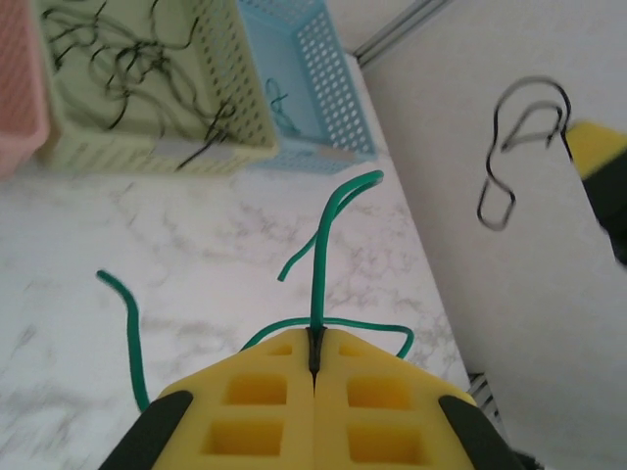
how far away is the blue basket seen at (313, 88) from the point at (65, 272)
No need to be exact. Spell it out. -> forty-seven centimetres
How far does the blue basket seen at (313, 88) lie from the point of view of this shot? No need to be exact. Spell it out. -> sixty-three centimetres
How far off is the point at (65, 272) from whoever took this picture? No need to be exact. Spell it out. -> thirty centimetres
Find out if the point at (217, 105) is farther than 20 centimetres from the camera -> yep
